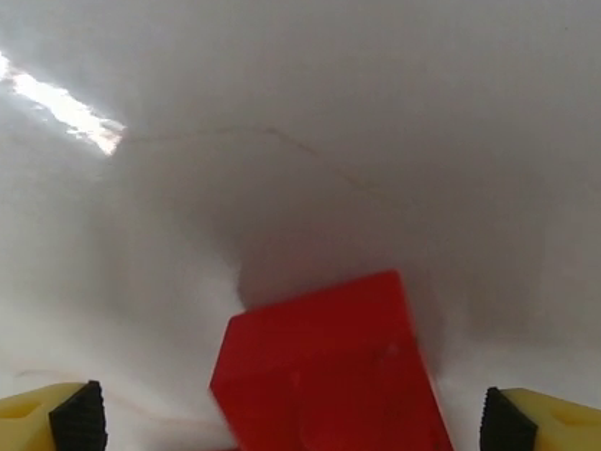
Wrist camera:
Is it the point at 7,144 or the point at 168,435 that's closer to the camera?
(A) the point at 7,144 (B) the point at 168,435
(A) the point at 7,144

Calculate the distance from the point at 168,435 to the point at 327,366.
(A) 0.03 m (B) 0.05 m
(B) 0.05 m

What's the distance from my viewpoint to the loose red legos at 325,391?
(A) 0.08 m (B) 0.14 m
(A) 0.08 m

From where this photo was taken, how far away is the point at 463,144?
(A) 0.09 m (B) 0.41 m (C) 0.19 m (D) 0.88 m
(A) 0.09 m

